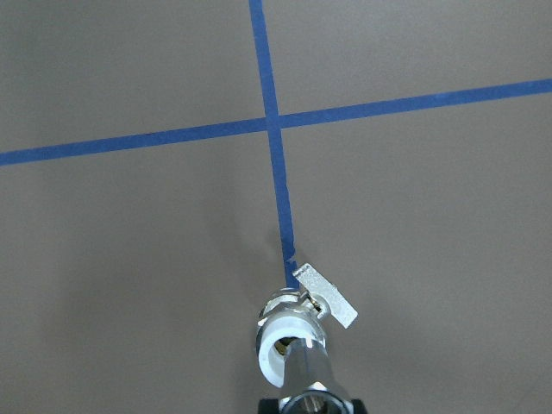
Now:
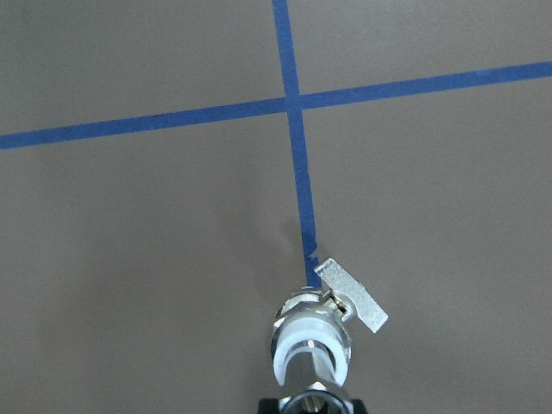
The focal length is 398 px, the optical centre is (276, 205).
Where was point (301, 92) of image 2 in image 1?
[280, 113]
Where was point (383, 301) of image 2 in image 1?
[354, 300]
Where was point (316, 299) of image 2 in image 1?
[295, 300]
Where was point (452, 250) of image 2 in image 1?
[416, 254]
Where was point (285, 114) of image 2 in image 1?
[265, 132]
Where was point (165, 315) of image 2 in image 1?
[157, 315]
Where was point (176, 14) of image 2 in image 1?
[167, 42]
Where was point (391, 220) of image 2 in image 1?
[361, 227]
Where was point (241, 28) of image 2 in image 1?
[225, 56]
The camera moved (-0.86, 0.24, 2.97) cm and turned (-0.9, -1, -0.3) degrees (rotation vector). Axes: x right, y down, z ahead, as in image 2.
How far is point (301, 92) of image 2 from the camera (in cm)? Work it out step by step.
In image 1: (280, 113)
Lens distortion: small
Without the rotation = (280, 113) rotated by (0.9, 1, 0.3) degrees = (287, 106)
Parallax in x = 287 - 301 = -14 px
Pixels from centre = 287 - 276 = 11 px
Depth = (focal length * move right - pixels from centre * move ahead) / parallax = (398 * (-0.86) - 11 * 2.97) / (-14) = (-342.28 - 32.67) / (-14) = -374.95 / (-14) = 26.8 cm
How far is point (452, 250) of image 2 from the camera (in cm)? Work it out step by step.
In image 1: (416, 254)
Lens distortion: small
Without the rotation = (416, 254) rotated by (0.9, 1, 0.3) degrees = (423, 249)
Parallax in x = 423 - 452 = -29 px
Pixels from centre = 423 - 276 = 147 px
Depth = (focal length * move right - pixels from centre * move ahead) / parallax = (398 * (-0.86) - 147 * 2.97) / (-29) = (-342.28 - 436.59) / (-29) = -778.87 / (-29) = 26.9 cm
